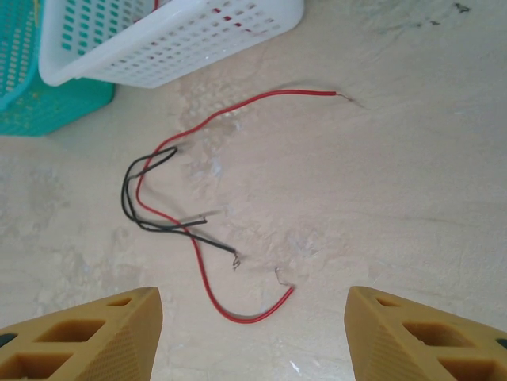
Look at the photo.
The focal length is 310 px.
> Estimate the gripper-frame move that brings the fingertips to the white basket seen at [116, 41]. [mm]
left: 101 millimeters, up: 66 millimeters and forward: 179 millimeters
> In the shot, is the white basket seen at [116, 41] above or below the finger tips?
above
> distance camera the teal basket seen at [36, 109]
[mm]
about 370 millimeters
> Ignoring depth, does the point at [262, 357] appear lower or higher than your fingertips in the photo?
lower
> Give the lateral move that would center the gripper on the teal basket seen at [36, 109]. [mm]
left: 263 millimeters
